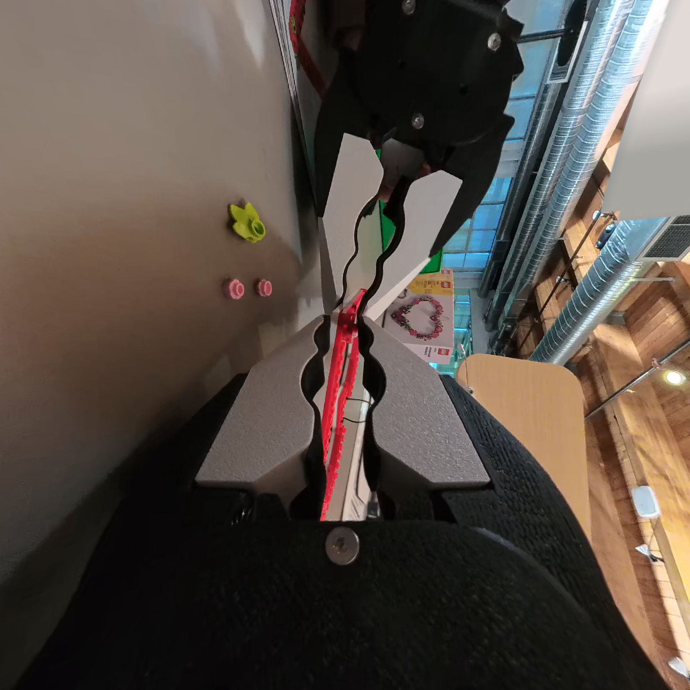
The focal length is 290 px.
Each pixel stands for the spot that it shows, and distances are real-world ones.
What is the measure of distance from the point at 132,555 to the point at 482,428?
0.080m

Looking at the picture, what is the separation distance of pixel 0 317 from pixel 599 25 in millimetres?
5551

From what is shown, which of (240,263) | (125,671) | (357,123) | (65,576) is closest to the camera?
(125,671)

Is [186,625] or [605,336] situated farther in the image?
[605,336]

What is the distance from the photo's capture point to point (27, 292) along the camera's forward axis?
5.4cm

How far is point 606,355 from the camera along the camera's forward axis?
355.0 centimetres

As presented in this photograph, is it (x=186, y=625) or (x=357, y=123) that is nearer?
(x=186, y=625)

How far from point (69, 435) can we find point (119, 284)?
35 mm

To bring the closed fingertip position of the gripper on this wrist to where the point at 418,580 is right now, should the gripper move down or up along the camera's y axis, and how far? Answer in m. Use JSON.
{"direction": "down", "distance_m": 0.051}

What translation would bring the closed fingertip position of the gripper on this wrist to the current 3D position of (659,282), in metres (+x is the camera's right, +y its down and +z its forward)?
(3.544, -0.692, 3.104)

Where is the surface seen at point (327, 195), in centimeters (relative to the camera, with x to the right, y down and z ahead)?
(-0.9, -7.8, 15.1)

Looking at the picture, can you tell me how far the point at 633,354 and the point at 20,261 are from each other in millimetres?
4946

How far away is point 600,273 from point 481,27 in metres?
3.723

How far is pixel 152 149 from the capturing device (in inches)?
2.99

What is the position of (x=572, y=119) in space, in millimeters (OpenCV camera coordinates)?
(3103, -3069, 3946)

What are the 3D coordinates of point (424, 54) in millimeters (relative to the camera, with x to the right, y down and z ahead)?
(36, -129, 129)

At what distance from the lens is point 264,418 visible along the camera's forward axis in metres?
0.080

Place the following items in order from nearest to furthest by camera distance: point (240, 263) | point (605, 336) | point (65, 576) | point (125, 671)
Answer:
point (125, 671) < point (65, 576) < point (240, 263) < point (605, 336)

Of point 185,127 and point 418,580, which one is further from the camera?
point 185,127

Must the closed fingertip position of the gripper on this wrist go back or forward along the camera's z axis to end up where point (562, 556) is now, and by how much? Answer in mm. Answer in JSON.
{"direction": "back", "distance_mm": 101}

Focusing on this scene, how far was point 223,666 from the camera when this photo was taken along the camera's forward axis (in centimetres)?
3.8

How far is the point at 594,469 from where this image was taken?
392.8 centimetres

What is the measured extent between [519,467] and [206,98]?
139mm

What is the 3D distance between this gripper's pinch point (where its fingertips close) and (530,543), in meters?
0.117

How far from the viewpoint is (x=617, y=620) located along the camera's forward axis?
0.148 feet

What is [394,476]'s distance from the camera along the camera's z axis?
0.227 ft

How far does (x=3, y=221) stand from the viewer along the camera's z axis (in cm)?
5.0
